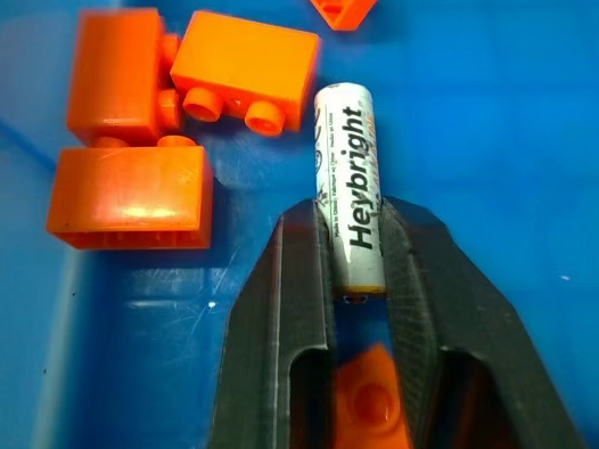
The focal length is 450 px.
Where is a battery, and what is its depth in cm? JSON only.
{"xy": [347, 171], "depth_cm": 9.5}
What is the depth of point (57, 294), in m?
0.096
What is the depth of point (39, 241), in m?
0.101
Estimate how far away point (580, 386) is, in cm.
9.2
